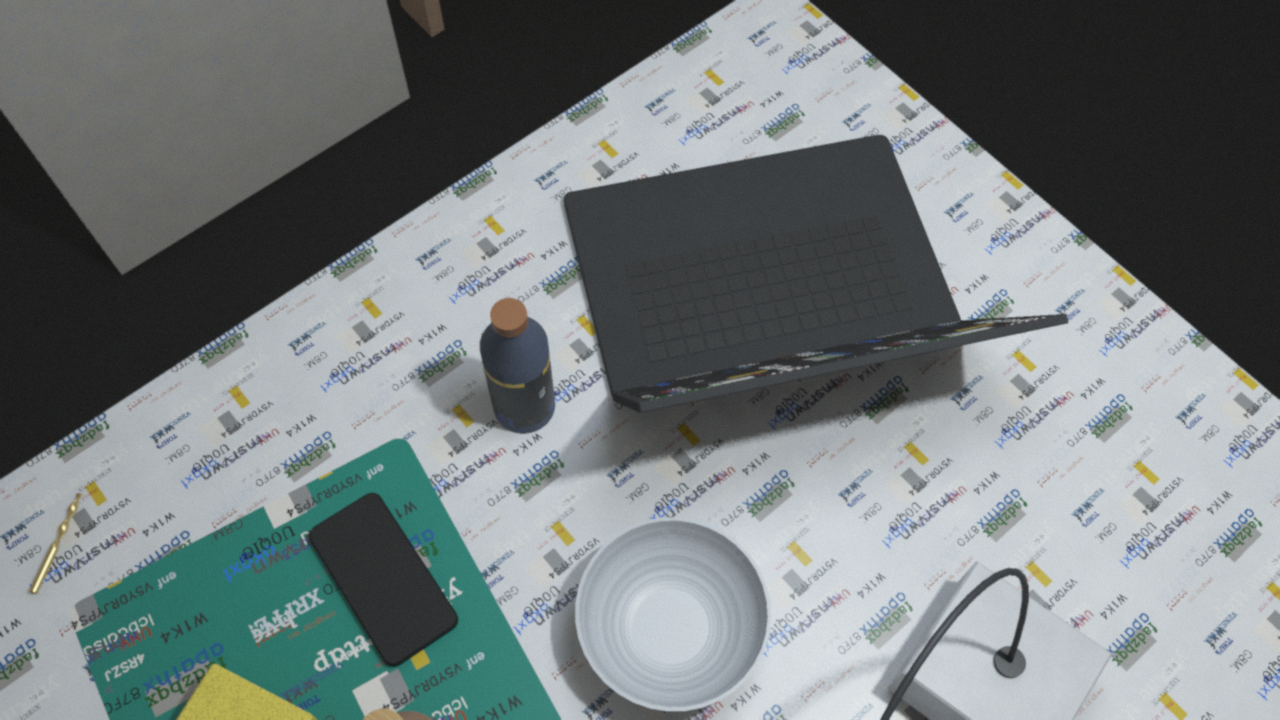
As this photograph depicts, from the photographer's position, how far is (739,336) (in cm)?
115.1

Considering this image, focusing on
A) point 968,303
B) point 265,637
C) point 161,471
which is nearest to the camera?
point 265,637

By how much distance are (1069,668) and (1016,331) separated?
0.903 ft

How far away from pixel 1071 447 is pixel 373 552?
64.8cm

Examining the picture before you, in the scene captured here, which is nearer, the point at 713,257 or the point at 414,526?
the point at 414,526

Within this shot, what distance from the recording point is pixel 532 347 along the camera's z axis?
0.996m

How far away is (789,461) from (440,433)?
32.6 centimetres

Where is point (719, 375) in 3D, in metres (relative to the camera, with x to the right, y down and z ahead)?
(0.069, 0.014, 1.044)

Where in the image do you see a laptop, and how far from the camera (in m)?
(764, 274), 1.183 m

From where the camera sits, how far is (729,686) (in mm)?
973

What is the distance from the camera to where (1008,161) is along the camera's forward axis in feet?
7.651

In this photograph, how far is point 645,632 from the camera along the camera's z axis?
3.380ft

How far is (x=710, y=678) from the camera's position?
3.286ft

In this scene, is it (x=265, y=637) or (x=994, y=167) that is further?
(x=994, y=167)

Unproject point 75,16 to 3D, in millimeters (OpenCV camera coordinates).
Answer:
(-817, -497, 1729)

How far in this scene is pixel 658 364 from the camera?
3.730ft

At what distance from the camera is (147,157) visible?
2.019m

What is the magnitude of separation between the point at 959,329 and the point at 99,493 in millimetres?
779
